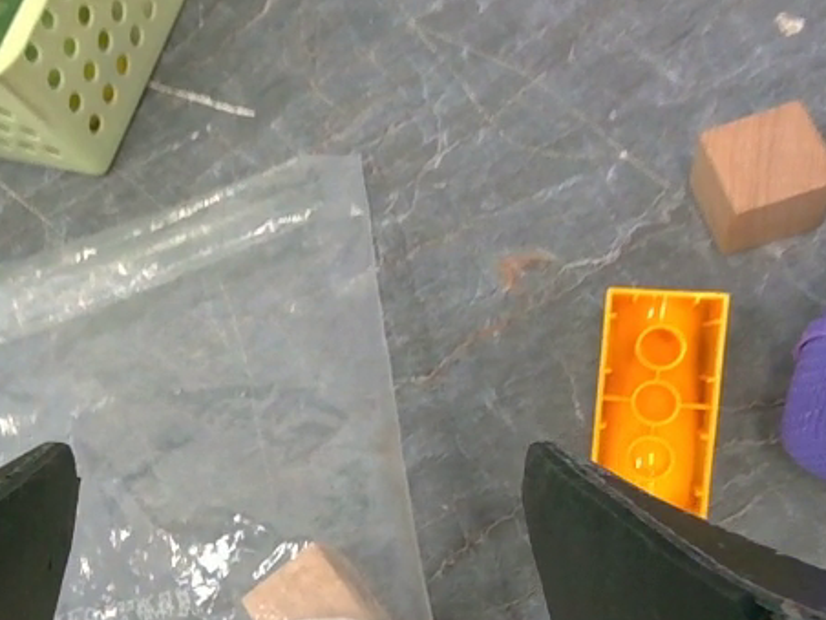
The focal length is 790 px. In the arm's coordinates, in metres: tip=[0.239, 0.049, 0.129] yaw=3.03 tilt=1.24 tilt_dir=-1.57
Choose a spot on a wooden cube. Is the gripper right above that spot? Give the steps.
Wooden cube: pixel (764, 169)
Going straight down, the gripper lands at: (427, 536)
Gap right in the image ≈ 0.111 m
Gap up in the image ≈ 0.096 m
Image right, in the arm's axes = (cos(yaw), sin(yaw)) = (cos(3.03), sin(3.03)) = (-0.994, 0.111)
Image up, in the arm's axes = (-sin(yaw), cos(yaw)) = (-0.111, -0.994)
Move = gap right · image right + gap up · image up = 0.111 · (-0.994, 0.111) + 0.096 · (-0.111, -0.994) = (-0.121, -0.083) m
New position = tip + move = (0.239, 0.049) + (-0.121, -0.083) = (0.118, -0.034) m
Distance to move = √((-0.121)² + (-0.083)²) = 0.147 m
Lined up (within 0.02 m)? 0.147 ≥ 0.02, so no
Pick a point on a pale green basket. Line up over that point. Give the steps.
Pale green basket: pixel (39, 108)
Going straight down, the gripper lands at: (427, 536)
Gap right in the image ≈ -0.127 m
Gap up in the image ≈ 0.158 m
Image right, in the arm's axes = (cos(yaw), sin(yaw)) = (cos(3.03), sin(3.03)) = (-0.994, 0.111)
Image up, in the arm's axes = (-sin(yaw), cos(yaw)) = (-0.111, -0.994)
Move = gap right · image right + gap up · image up = -0.127 · (-0.994, 0.111) + 0.158 · (-0.111, -0.994) = (0.109, -0.171) m
New position = tip + move = (0.239, 0.049) + (0.109, -0.171) = (0.348, -0.122) m
Distance to move = √(0.109² + (-0.171)²) = 0.203 m
Lined up already (within 0.02 m)? 0.203 ≥ 0.02, so no
